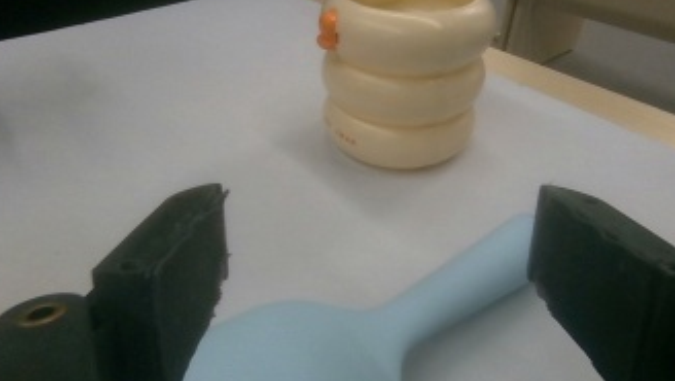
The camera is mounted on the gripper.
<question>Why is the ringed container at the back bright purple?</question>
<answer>The ringed container is actually cream-coloured, not purple.</answer>
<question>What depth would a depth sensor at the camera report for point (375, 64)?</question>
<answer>around 24.8 cm</answer>
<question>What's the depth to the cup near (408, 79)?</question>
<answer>around 25.1 cm</answer>
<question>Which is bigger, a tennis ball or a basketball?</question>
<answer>A basketball.</answer>
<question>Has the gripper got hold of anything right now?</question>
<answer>It doesn't seem to be holding anything, as its fingers are wide apart.</answer>
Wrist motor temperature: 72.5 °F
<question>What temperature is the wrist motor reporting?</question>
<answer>The wrist motor is reporting 72.5 °F.</answer>
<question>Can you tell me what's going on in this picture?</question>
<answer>Two dark gripper fingers are spread apart over a white surface, with a light blue object with a handle between them and a cream ringed container with a small orange decoration farther back.</answer>
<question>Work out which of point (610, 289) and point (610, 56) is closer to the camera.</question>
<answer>point (610, 289)</answer>
